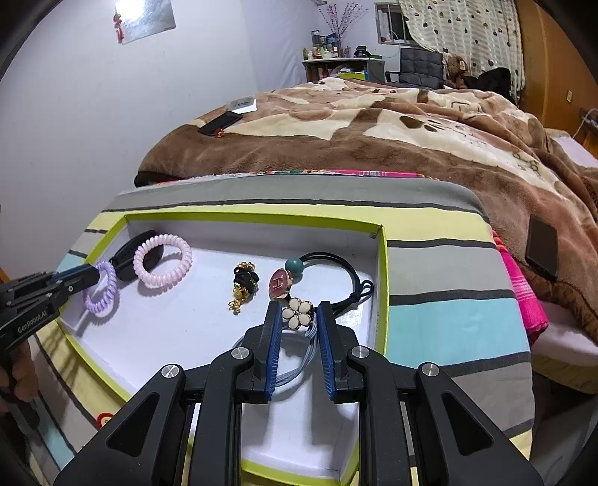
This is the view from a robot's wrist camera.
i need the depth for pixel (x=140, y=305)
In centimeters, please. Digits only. 16.0
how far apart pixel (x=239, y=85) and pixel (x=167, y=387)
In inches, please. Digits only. 78.0
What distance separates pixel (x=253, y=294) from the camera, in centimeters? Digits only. 15.5
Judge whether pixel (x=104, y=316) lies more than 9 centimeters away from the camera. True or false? true
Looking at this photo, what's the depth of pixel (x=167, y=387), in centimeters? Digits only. 5.3
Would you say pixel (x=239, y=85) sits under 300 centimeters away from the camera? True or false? true
